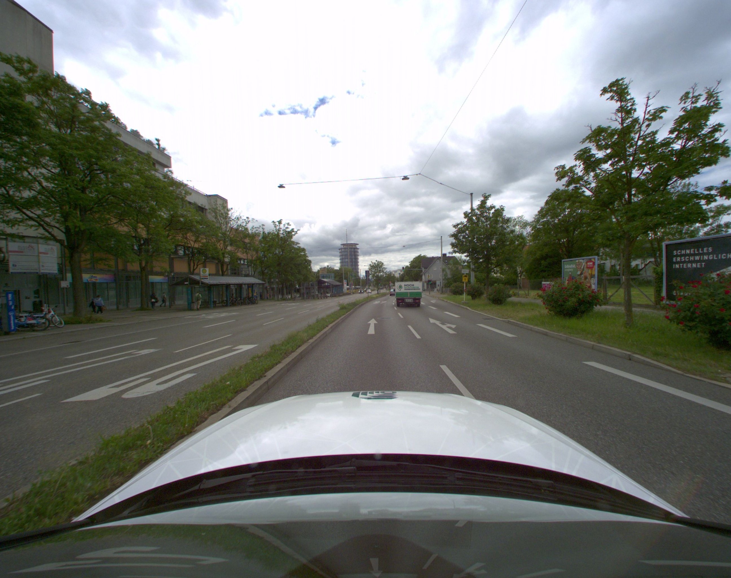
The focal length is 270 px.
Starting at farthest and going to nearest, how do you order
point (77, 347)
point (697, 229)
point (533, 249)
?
1. point (533, 249)
2. point (697, 229)
3. point (77, 347)

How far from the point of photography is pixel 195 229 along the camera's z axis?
29.5 metres

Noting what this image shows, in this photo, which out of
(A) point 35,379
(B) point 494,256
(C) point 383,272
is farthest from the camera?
(C) point 383,272

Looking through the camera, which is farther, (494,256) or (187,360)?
(494,256)

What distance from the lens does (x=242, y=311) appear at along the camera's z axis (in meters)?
25.6

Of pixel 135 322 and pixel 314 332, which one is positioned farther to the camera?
pixel 135 322

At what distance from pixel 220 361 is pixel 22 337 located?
12.2 metres

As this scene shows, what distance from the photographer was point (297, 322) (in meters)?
13.7

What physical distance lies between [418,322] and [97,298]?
26082mm

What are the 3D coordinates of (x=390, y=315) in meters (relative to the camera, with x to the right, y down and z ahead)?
(1.12, 1.60, 15.67)

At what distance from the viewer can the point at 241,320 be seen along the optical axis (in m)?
16.7

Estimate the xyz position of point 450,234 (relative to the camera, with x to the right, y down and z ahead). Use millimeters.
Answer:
(7161, -4643, 24437)

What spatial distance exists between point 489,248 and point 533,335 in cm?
1383

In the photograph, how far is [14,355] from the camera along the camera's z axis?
8.68 metres

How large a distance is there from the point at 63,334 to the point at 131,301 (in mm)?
21620

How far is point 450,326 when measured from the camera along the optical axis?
1094 centimetres

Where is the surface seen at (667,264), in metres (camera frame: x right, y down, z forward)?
(13.77, -1.07, 12.70)

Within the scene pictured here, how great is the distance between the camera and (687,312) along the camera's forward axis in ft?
19.0

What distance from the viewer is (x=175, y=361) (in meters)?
6.40

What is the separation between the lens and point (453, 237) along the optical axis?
23.8 m

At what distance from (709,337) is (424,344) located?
19.8 feet

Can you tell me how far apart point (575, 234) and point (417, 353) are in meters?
49.5
